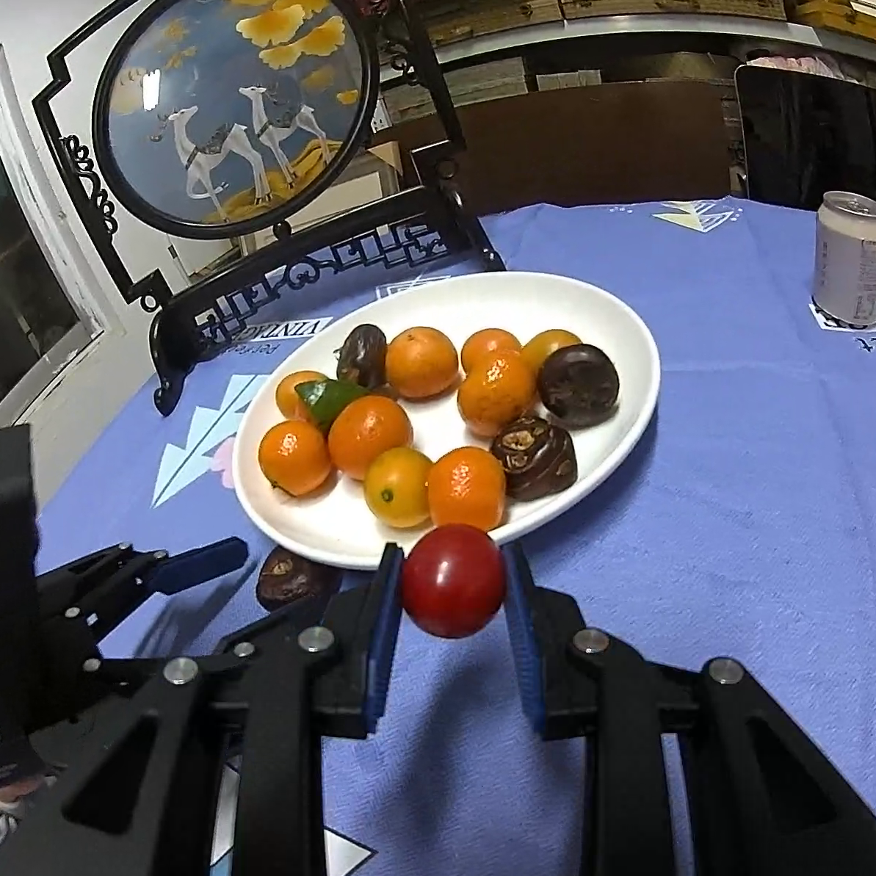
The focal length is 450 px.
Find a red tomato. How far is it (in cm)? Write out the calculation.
Location: (453, 580)
Opposite edges: (402, 580), (506, 580)
Size in the image = 506 − 402 = 104 px
True size ≈ 2.6 cm
Distance from the camera = focal length × true size ÷ size in the image = 450 × 2.6 ÷ 104 = 11.2 cm
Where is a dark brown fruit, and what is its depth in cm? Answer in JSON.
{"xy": [294, 580], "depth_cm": 19.2}
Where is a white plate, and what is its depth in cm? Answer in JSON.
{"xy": [628, 429], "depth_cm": 18.4}
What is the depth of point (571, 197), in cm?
94.4
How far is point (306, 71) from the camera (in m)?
0.300
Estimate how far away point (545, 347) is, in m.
0.235
